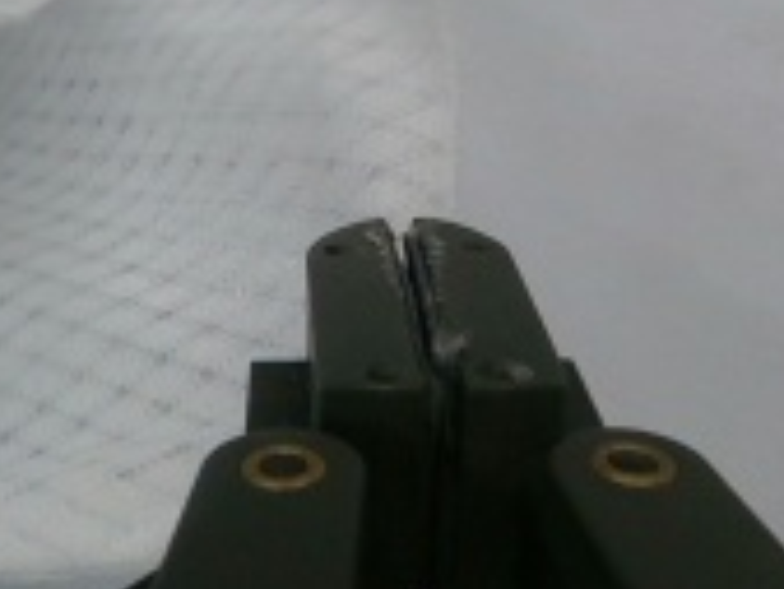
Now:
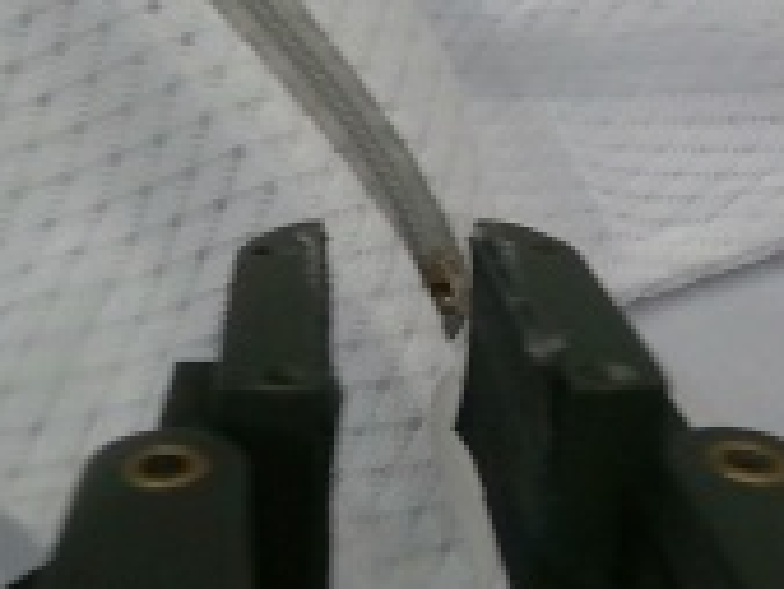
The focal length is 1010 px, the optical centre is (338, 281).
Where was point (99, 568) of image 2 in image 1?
on the gripper
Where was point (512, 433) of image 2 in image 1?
on the gripper
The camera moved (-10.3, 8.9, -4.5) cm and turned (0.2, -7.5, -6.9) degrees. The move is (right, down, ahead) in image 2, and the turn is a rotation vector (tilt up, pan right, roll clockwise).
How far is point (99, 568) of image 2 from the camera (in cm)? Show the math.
Same point in image 1: it moves with the camera, so can't triangulate
Depth ~ 6.3 cm
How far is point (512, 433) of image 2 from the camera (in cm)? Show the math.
Same point in image 1: it moves with the camera, so can't triangulate
Depth ~ 8.8 cm
